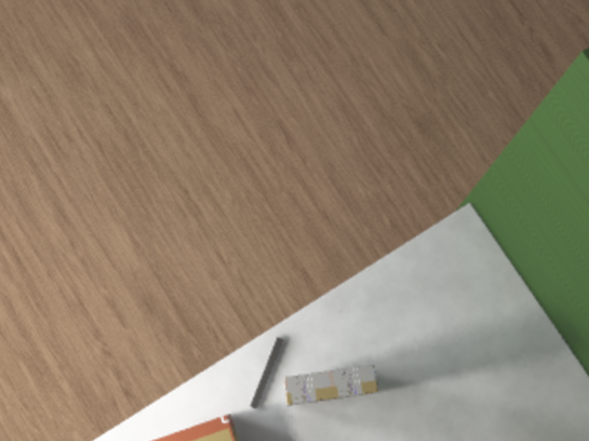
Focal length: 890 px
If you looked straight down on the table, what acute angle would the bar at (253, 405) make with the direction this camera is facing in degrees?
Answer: 23
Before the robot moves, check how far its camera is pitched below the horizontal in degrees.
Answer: 78
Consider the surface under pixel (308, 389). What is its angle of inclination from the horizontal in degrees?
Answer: 0
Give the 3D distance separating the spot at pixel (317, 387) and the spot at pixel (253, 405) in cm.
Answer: 18.2
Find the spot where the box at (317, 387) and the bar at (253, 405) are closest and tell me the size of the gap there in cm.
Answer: 2.2
